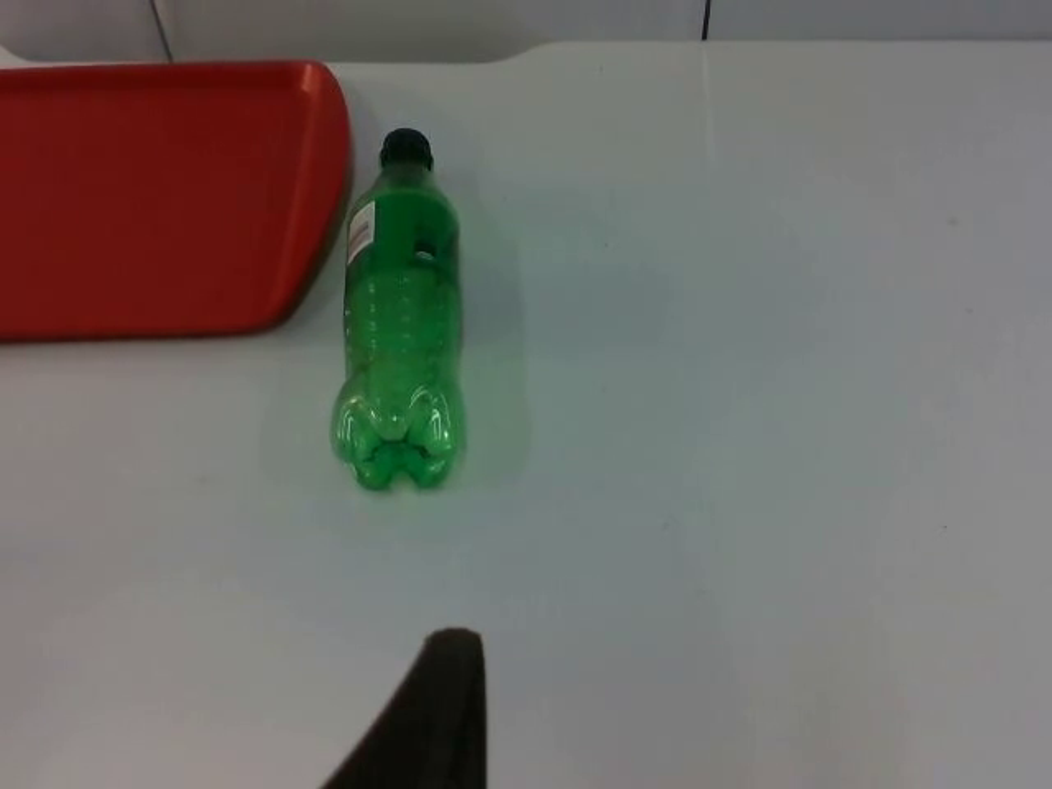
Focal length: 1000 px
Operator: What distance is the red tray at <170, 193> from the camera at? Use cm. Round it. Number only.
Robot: 62
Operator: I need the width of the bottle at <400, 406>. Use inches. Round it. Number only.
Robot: 2
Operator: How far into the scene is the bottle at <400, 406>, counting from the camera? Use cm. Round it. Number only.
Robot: 45
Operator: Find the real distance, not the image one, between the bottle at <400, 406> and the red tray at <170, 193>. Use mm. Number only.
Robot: 274
